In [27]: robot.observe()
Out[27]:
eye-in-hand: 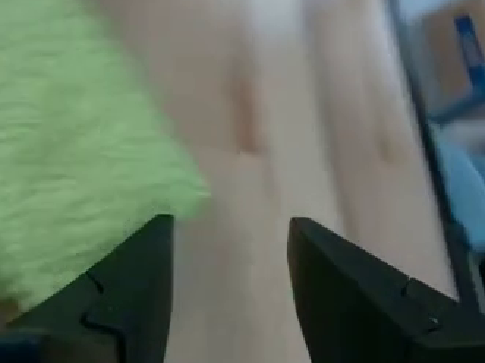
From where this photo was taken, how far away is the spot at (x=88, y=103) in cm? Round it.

11

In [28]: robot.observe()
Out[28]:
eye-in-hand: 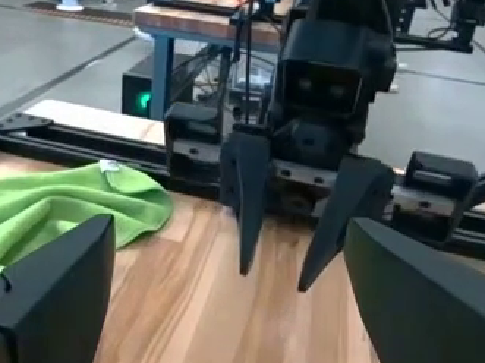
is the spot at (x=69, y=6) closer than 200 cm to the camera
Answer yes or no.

no

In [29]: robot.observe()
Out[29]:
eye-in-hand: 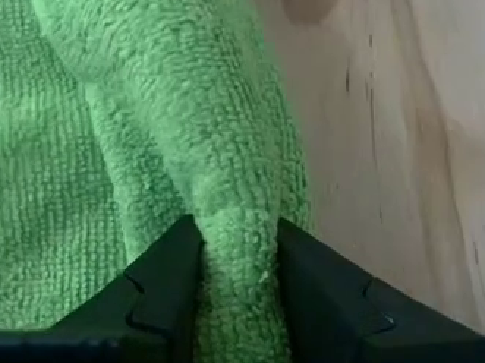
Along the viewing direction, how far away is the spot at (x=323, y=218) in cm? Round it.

12

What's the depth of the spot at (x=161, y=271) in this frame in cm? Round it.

8

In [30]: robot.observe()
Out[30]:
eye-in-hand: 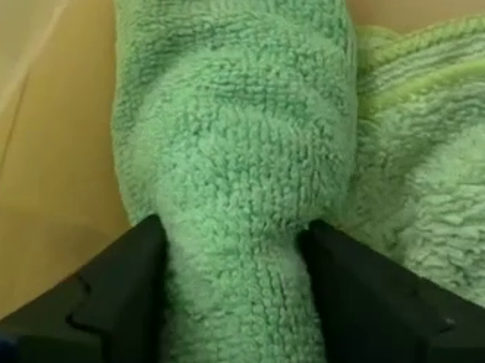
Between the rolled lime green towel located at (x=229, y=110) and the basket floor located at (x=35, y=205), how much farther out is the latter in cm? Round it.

3

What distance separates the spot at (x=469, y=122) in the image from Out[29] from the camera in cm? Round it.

13

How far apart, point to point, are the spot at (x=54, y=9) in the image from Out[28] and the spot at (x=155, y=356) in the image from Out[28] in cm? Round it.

509

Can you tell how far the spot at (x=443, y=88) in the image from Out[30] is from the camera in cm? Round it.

12

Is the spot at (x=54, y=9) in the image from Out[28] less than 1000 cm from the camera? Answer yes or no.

yes

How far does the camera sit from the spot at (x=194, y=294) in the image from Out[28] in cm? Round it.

42

